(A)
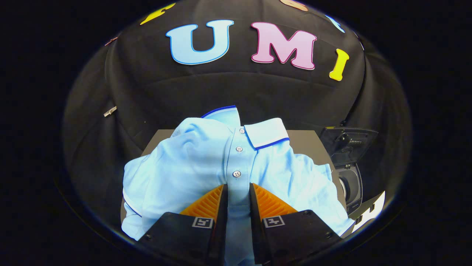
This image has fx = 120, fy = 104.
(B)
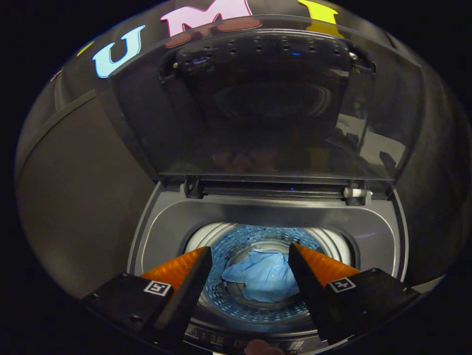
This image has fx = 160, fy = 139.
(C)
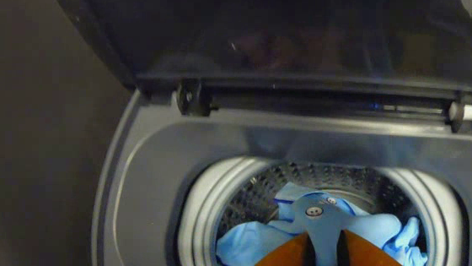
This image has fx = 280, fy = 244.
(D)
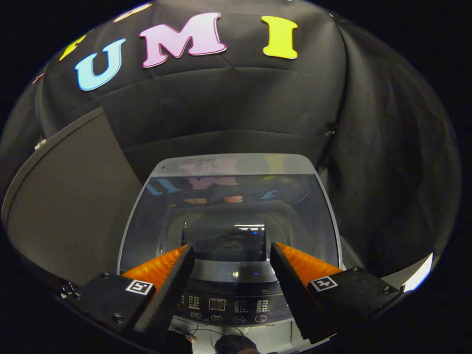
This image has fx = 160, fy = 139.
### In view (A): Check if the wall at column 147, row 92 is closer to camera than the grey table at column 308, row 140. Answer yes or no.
no

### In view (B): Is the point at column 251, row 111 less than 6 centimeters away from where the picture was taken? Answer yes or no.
no

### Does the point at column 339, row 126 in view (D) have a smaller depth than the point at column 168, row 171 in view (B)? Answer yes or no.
no

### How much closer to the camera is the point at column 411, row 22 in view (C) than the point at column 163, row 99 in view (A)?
44.4 centimeters

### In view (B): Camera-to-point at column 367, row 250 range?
about 15.2 centimeters

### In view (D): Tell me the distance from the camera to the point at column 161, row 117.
about 63.3 centimeters

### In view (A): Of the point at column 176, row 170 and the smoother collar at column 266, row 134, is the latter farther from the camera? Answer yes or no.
yes

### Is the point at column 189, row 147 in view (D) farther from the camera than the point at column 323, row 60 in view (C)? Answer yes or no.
yes

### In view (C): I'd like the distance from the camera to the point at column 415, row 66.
about 15.8 centimeters

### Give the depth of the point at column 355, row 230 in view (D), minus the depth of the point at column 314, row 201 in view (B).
48.1 centimeters

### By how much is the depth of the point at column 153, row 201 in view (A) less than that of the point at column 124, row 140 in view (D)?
57.2 centimeters

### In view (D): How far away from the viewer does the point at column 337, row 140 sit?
about 72.4 centimeters

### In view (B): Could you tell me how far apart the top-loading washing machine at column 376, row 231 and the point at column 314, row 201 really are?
about 11.6 centimeters

